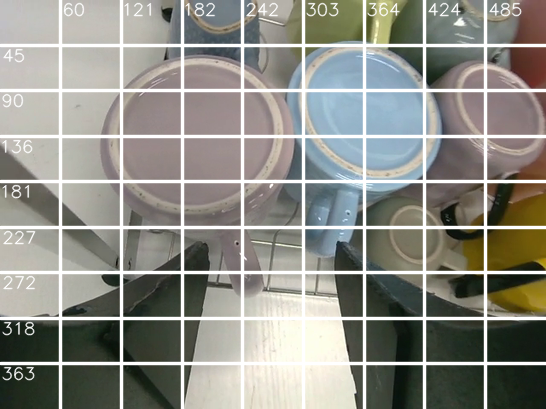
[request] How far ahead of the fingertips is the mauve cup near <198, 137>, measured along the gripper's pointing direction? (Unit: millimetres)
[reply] 55 millimeters
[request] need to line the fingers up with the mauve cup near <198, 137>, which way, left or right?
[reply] Left
